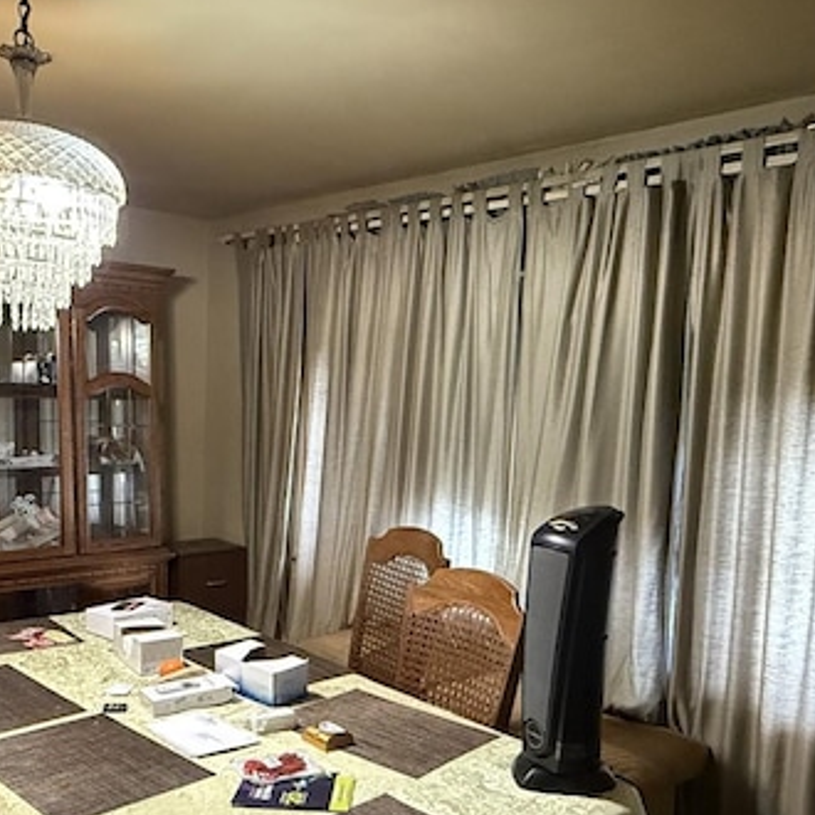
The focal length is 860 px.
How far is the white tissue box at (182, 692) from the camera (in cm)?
191.3
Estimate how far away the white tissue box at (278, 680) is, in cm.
196.5
